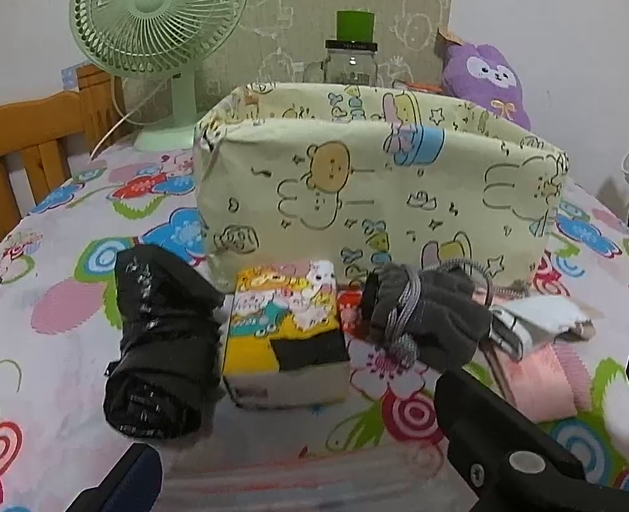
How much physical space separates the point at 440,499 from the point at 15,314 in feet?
0.885

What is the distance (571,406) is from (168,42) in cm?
49.6

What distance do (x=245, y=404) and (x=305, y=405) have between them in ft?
0.084

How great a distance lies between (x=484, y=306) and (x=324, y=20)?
58.2 centimetres

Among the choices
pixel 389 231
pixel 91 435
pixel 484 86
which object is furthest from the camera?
pixel 484 86

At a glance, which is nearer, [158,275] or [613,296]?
[158,275]

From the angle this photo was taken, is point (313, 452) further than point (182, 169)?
No

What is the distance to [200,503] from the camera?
0.375 feet

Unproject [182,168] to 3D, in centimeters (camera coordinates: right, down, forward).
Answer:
(-14.7, -10.4, 41.5)

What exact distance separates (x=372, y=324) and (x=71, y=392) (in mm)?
150

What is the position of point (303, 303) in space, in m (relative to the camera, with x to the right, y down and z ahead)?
(-0.005, 0.021, 0.176)

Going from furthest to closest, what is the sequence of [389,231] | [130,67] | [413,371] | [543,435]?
1. [130,67]
2. [389,231]
3. [413,371]
4. [543,435]

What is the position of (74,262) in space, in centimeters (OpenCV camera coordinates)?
(-18.0, -0.4, 25.2)

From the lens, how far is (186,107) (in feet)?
1.685

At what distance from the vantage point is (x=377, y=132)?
6.62 inches

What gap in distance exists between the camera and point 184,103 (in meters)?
0.510

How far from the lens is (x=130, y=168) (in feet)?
1.409

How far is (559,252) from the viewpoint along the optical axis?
28.2 centimetres

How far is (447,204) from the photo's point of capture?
0.191m

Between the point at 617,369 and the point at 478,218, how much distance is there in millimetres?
125

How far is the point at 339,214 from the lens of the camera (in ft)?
0.614

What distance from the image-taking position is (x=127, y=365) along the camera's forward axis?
12.4 cm

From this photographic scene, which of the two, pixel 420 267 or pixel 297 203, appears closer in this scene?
pixel 297 203
